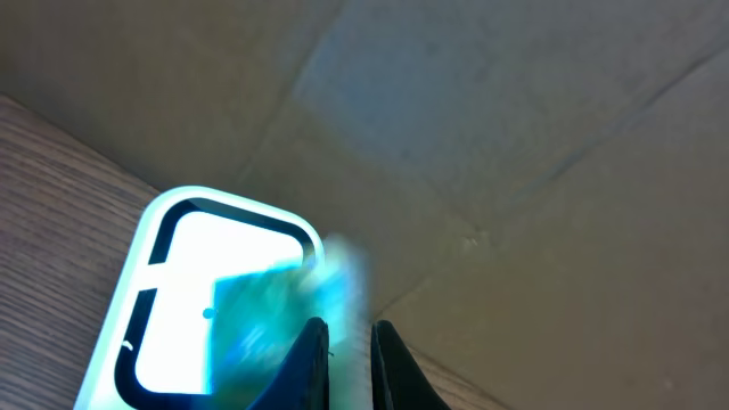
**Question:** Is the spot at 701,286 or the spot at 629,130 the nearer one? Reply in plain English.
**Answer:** Of the spot at 701,286 and the spot at 629,130, the shallower in depth is the spot at 629,130.

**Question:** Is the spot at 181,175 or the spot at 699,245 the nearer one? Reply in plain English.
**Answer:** Of the spot at 181,175 and the spot at 699,245, the shallower in depth is the spot at 699,245.

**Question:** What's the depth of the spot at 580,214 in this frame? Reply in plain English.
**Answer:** From the look of it, the spot at 580,214 is 8.2 inches from the camera.

